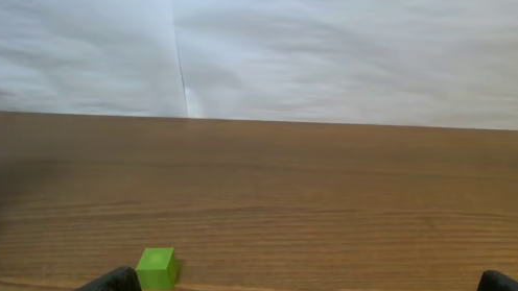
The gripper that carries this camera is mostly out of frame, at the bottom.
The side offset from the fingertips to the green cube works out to 5.2 inches to the left.
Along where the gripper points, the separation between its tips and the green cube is 5.9 inches.
